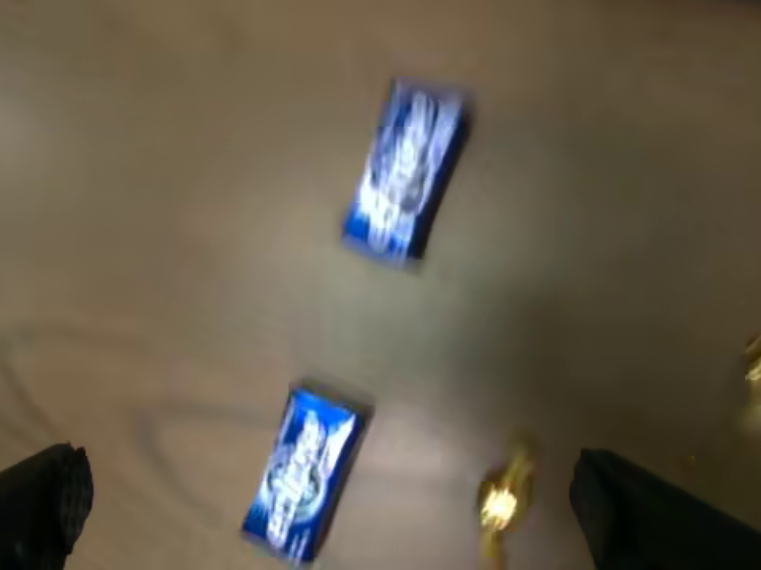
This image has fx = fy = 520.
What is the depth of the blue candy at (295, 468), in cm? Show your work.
Physical size ≈ 3.9 cm
Edges: (268, 458), (344, 486)
Size in the image = √((344 - 268)² + (486 - 458)²) = 81 px
Distance = focal length · physical size / size in the image = 520 · 3.9 / 81 = 25.0 cm
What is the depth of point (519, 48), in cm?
24.9
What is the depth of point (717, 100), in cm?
22.4
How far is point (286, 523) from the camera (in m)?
0.245
